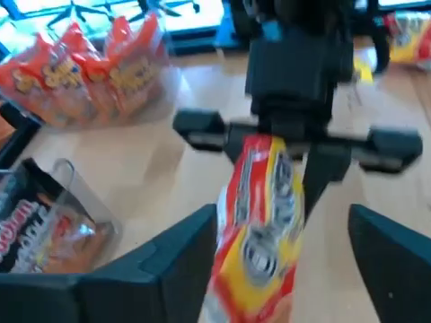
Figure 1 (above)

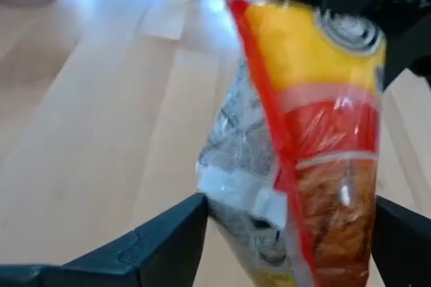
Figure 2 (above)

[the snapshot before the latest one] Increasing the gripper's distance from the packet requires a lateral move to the right.
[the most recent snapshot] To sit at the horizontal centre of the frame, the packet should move left.
